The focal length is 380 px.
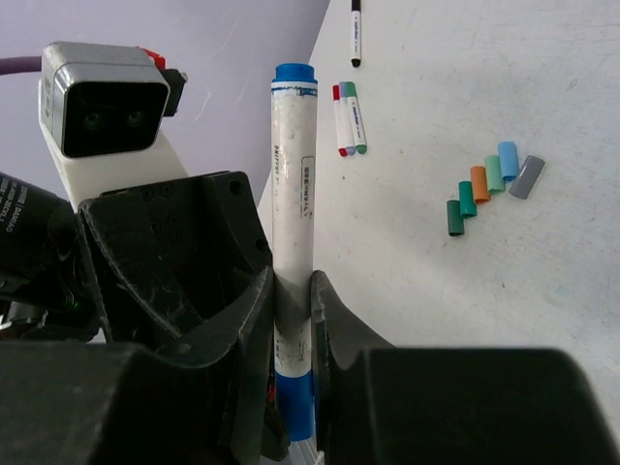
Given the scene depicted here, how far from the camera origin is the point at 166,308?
148 mm

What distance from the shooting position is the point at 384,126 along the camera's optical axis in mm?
450

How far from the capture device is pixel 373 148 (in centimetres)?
45.9

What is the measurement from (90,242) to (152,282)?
0.031 metres

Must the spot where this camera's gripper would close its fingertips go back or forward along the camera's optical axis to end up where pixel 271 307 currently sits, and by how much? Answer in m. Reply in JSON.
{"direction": "back", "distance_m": 0.031}

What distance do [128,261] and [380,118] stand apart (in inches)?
14.95

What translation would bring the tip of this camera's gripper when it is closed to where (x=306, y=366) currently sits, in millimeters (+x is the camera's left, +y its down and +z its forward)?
(-5, 32, -5)

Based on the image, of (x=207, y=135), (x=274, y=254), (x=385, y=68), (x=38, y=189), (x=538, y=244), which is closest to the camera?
(x=274, y=254)

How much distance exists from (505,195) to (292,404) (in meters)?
0.240

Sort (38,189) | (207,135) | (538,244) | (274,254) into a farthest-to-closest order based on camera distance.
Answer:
(207,135)
(538,244)
(38,189)
(274,254)

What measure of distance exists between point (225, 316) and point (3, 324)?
0.250 meters

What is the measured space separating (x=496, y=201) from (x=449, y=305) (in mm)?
95

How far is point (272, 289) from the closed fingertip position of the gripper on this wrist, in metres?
0.017

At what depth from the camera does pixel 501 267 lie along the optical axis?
288 millimetres

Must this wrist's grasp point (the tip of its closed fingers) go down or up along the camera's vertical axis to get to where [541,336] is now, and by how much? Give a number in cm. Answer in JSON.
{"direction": "down", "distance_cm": 5.0}

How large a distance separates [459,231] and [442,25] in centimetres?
23.1

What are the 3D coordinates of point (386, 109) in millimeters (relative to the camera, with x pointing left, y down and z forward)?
(-90, -153, 452)

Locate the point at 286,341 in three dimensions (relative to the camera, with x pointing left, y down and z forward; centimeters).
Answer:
(0.9, 3.8, 14.0)

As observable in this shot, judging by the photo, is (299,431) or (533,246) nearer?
(299,431)

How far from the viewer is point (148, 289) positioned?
0.149 metres

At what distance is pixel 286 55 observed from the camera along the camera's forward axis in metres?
0.698

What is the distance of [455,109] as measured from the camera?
358 mm

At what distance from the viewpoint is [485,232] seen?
1.001 feet

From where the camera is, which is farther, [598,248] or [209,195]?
[598,248]

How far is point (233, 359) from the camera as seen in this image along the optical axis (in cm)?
6.7

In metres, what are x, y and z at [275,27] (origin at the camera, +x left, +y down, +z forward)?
(0.062, -0.375, 0.671)

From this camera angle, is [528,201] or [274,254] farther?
[528,201]
